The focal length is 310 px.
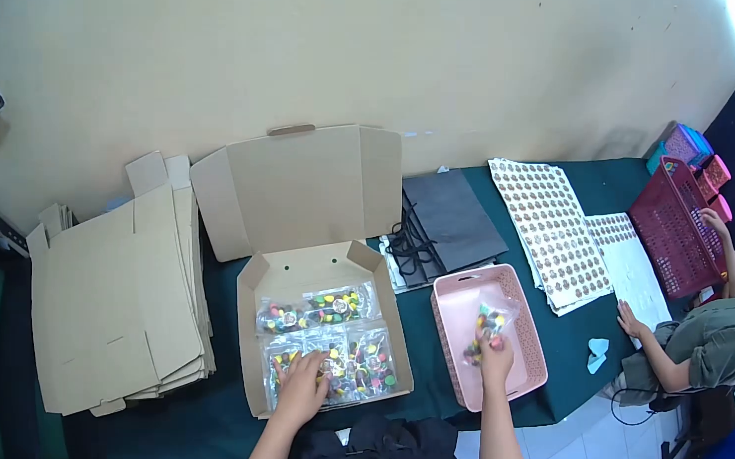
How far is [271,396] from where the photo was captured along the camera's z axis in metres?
0.556

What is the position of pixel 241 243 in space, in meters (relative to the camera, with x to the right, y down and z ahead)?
(-0.314, 0.032, 0.716)

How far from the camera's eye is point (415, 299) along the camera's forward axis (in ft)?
2.374

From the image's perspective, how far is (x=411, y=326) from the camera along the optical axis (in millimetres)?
695

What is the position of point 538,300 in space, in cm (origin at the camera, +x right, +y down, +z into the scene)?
(46.1, 18.3, 71.3)

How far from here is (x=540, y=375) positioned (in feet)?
1.912

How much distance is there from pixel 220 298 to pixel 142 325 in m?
0.300

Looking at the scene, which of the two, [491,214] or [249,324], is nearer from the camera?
[249,324]

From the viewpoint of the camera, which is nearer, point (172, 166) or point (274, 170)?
point (172, 166)

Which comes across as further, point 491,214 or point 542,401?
point 491,214

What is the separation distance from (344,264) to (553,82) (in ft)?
2.657

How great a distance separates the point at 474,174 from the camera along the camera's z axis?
0.919 meters

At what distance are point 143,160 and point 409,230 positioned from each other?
670 millimetres

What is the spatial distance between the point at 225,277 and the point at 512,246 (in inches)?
30.69

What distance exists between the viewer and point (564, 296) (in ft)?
2.371

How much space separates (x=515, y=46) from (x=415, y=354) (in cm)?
84.8

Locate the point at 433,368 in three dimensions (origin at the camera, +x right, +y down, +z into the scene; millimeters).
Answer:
(156, 321, 645)

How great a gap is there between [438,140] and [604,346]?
0.787m

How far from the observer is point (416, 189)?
846mm

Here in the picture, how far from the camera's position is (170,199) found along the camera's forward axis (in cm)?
53.9

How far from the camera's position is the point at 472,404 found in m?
0.562
